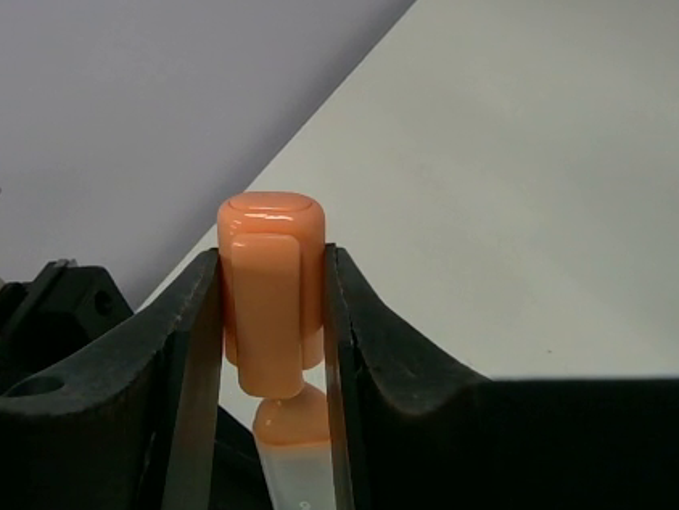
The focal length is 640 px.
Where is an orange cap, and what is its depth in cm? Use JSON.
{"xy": [271, 232], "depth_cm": 13.2}
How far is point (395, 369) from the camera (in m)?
0.079
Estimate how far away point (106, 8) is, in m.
0.528
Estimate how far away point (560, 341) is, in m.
0.378
